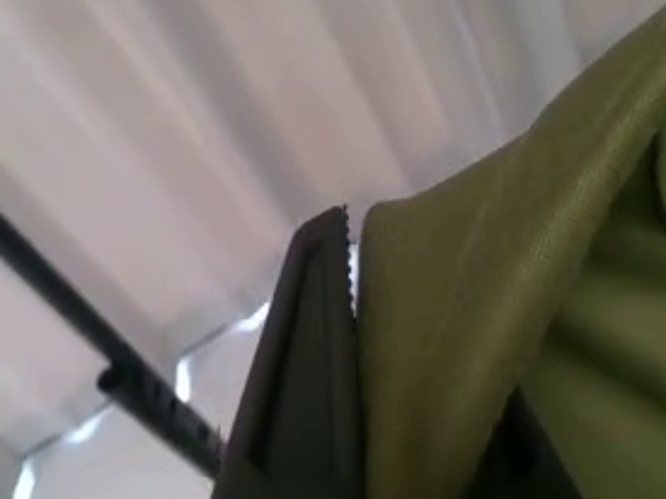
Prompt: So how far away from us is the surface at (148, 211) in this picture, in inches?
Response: 54.0 inches

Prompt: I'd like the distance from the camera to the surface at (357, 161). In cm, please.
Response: 148.7 centimeters

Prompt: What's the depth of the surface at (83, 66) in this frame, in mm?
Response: 1172 millimeters

